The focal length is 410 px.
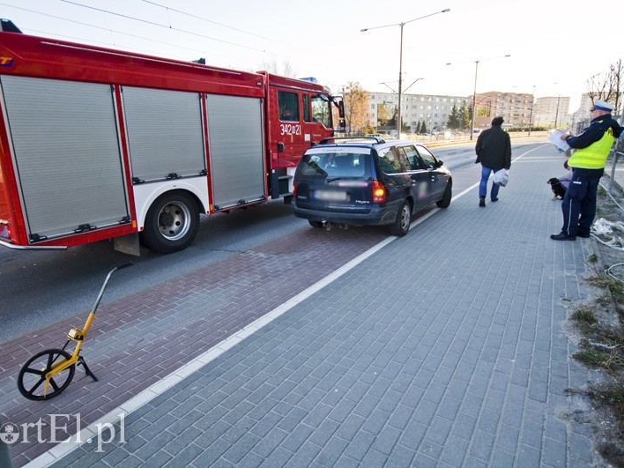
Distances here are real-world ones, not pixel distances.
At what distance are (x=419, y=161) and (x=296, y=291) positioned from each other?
449cm

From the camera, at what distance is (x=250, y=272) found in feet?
18.7

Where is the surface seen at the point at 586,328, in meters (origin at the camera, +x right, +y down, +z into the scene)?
(2.56, 0.88, 3.88)

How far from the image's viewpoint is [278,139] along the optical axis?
348 inches

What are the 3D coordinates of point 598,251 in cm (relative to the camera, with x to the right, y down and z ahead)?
(421, 26, 612)

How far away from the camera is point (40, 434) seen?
2.69 metres

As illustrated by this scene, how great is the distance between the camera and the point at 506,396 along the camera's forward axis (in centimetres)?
300

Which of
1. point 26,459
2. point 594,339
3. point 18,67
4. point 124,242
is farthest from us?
point 124,242

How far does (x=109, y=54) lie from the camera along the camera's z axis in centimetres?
537

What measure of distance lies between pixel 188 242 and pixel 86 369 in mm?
3836

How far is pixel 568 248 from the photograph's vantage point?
6.46 meters

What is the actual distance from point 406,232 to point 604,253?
2953 mm

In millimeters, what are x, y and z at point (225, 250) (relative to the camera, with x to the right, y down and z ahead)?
(-1458, 279, 6872)

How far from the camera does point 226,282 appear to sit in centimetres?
536

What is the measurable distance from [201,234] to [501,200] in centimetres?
750

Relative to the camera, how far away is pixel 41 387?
317 cm

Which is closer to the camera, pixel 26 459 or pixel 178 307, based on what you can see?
pixel 26 459

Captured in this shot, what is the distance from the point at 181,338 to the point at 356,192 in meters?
3.78

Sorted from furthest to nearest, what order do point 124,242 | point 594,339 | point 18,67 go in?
1. point 124,242
2. point 18,67
3. point 594,339

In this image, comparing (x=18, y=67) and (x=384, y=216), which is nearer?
(x=18, y=67)

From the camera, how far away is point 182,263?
6.24 m

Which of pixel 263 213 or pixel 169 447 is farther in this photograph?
pixel 263 213

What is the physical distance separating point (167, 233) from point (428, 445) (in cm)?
541
